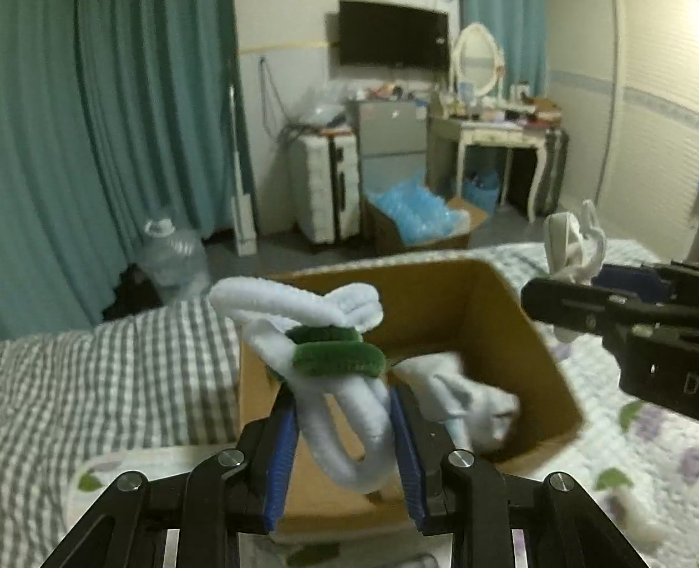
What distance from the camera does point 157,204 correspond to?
1.750m

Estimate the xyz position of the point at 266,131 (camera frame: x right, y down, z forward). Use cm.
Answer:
(-46.4, -86.4, 176.3)

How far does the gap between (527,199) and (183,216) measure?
2289 mm

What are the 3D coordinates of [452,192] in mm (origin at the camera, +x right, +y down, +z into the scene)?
(624, -563, 1975)

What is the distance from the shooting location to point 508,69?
73.61 inches

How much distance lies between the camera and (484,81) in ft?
6.187

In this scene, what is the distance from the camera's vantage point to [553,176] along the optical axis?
202.6 cm

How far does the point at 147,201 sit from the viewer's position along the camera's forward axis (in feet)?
5.604

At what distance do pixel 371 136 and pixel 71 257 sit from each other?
59.46 inches

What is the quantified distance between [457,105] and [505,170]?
2.296 ft

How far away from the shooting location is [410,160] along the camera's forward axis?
1734 mm

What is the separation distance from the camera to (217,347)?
0.356 metres

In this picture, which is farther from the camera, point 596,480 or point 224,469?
point 596,480

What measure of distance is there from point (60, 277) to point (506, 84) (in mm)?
2784

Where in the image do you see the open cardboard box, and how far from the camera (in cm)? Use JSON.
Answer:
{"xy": [530, 335], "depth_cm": 23.5}

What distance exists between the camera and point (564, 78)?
6.072ft

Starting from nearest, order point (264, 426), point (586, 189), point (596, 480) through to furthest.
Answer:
point (264, 426) → point (596, 480) → point (586, 189)

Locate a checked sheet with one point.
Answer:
(41, 390)

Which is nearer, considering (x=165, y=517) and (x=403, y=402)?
(x=165, y=517)
